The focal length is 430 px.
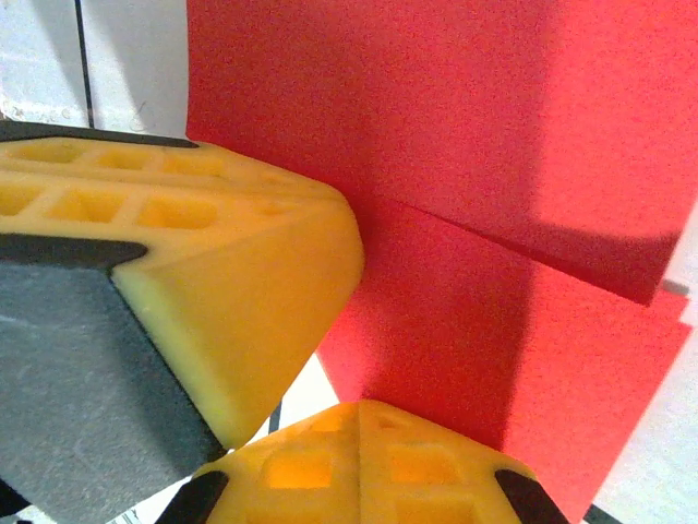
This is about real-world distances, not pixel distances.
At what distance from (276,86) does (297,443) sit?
0.07 m

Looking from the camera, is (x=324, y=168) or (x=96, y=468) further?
(x=324, y=168)

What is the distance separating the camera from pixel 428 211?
0.231 feet

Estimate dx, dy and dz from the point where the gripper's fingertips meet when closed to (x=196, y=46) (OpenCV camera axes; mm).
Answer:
(-36, -84, 3)

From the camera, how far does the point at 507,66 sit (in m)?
0.06

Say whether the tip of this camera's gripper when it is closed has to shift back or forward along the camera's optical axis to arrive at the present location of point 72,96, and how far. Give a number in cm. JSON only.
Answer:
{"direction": "forward", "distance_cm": 5.4}

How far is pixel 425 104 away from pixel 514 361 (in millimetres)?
42

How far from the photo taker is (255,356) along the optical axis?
0.200 feet

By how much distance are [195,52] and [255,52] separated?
0.02 m

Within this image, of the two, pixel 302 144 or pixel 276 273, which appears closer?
pixel 276 273

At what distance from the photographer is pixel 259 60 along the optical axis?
0.09m

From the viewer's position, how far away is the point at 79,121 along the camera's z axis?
15.0cm

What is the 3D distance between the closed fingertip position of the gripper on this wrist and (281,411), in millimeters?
32

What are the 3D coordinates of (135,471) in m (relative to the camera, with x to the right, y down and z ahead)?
(-0.032, 0.030, 0.063)

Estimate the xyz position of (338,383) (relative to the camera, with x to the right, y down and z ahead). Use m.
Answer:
(-0.002, 0.026, 0.095)

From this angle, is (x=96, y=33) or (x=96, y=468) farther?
(x=96, y=33)

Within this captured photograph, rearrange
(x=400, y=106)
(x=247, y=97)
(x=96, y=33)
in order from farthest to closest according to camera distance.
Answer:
(x=96, y=33) > (x=247, y=97) > (x=400, y=106)

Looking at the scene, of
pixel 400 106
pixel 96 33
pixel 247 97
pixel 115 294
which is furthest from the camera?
pixel 96 33

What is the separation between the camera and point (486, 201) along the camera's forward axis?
64 mm

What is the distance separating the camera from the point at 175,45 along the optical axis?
103 mm

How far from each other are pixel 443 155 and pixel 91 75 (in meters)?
0.13

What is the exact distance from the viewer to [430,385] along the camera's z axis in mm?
79

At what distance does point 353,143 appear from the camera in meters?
0.08

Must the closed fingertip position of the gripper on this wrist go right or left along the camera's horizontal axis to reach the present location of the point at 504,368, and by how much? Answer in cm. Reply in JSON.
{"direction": "right", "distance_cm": 2.3}

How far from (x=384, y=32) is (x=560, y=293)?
0.05 metres

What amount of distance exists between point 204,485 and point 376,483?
0.03 metres

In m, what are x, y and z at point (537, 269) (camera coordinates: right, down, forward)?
(0.027, 0.000, 0.061)
